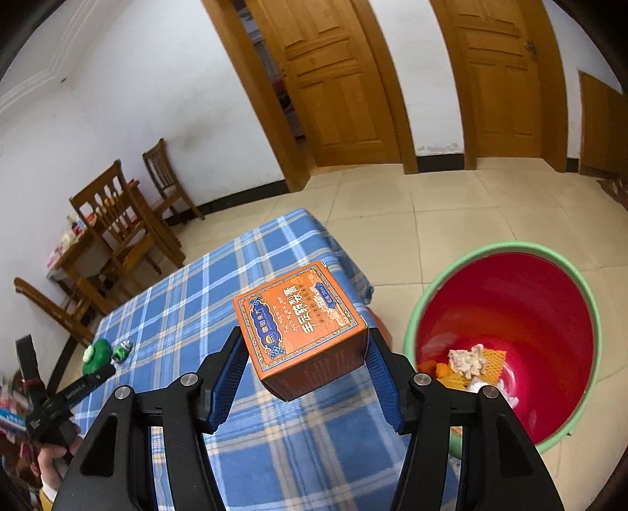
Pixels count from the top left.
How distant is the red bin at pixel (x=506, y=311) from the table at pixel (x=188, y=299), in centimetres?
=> 50.1 centimetres.
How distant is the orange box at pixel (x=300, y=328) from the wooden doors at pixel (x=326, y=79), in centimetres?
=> 193.0 centimetres.
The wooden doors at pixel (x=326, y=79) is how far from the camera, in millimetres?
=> 1391 millimetres.
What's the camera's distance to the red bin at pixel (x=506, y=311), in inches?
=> 11.1 inches.
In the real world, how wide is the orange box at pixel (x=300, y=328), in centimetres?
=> 4.7 centimetres.
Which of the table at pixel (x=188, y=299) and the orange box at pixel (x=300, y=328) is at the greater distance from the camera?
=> The table.
